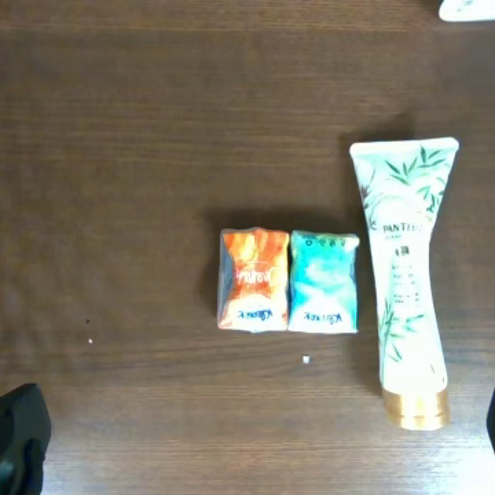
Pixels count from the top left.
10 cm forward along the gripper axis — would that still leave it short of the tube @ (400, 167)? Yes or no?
yes

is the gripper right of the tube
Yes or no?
no

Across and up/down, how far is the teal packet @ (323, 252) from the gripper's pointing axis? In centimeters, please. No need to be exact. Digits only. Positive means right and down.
[4, 7]

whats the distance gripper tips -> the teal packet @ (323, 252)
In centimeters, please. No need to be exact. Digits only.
23

